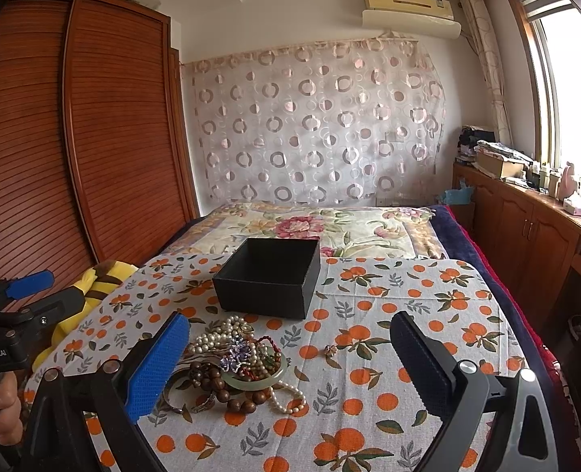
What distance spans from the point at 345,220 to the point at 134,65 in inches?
55.26

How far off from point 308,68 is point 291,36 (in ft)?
1.238

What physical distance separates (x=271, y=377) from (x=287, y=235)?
102.4 cm

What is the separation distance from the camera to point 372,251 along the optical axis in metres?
0.992

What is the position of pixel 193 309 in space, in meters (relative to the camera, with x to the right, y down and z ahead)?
(-0.149, 0.112, 0.349)

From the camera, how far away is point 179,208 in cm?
137.0

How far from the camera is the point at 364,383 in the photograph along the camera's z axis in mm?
213

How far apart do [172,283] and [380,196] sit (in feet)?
6.666

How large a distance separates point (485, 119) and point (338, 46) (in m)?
1.477

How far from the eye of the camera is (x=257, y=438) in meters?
0.167

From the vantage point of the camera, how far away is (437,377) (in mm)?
60

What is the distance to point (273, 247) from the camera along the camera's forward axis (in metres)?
0.419

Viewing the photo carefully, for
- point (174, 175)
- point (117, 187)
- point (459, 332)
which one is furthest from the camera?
point (174, 175)

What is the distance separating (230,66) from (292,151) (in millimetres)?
1020

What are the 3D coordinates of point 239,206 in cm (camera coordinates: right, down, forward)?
(-32.3, -19.1, 156.6)

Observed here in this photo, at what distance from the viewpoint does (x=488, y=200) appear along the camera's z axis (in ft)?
4.350

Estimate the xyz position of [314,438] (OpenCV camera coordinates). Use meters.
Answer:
(0.021, 0.177, 0.163)

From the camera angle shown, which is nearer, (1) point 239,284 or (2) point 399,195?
(1) point 239,284

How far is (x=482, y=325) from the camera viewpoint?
0.242 m

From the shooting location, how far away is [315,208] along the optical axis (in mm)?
1511

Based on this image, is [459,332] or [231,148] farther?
[231,148]

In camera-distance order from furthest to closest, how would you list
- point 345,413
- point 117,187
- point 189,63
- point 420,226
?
point 189,63 → point 420,226 → point 117,187 → point 345,413

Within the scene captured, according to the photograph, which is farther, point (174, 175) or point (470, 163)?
point (470, 163)
